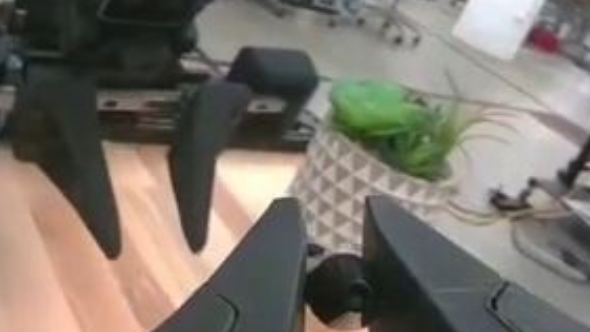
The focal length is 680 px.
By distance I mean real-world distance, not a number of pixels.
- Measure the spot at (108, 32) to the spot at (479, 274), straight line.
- 27.1 cm.
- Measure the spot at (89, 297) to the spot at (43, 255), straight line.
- 5.0 cm.
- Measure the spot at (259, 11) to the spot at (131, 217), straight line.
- 458.7 cm.
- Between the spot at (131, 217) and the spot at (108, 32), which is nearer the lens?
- The spot at (108, 32).
